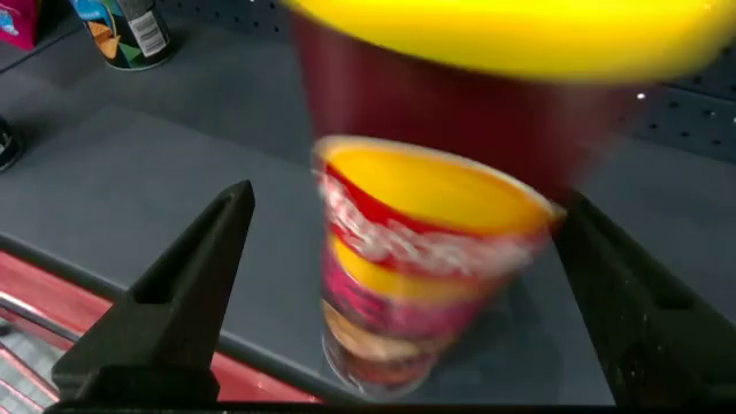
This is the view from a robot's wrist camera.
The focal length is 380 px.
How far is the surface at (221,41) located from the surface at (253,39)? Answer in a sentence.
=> The surface at (221,41) and the surface at (253,39) sit about 1.3 in from each other.
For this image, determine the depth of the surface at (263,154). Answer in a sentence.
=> The scene depth at the surface at (263,154) is 12.1 in.
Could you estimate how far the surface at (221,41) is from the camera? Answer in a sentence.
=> The distance between the lens and the surface at (221,41) is 16.0 in.
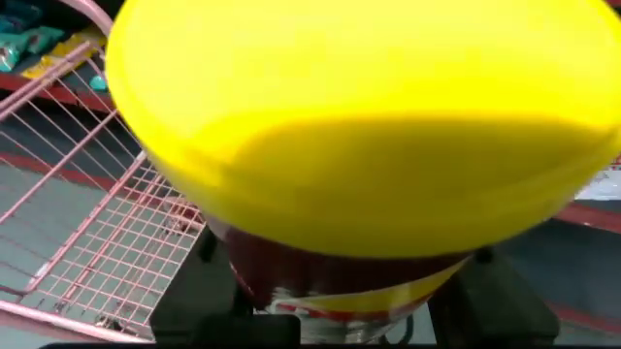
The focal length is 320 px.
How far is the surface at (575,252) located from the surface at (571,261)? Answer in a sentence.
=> The surface at (575,252) and the surface at (571,261) sit about 1.6 in from each other.
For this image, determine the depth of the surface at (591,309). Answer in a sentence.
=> The scene depth at the surface at (591,309) is 37.2 in.
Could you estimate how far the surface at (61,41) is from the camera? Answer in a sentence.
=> The distance between the lens and the surface at (61,41) is 35.8 in.
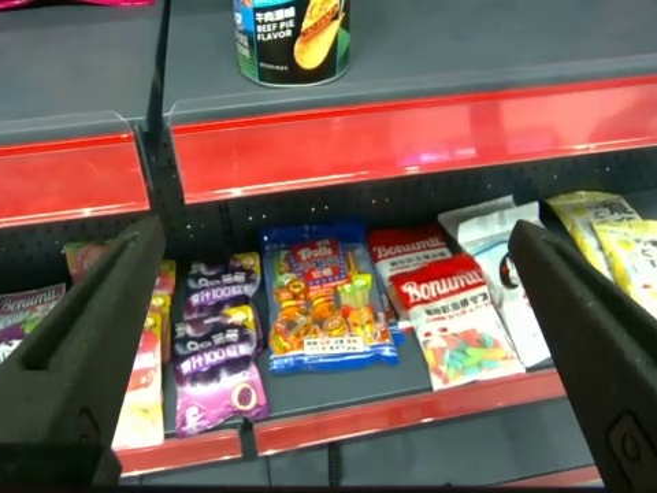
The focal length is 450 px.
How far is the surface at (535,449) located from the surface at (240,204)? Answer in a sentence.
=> The surface at (535,449) and the surface at (240,204) sit about 30.5 in from each other.
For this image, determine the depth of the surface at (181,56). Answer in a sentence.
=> The scene depth at the surface at (181,56) is 10.7 in.
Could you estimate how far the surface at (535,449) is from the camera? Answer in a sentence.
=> The distance between the lens and the surface at (535,449) is 36.2 in.
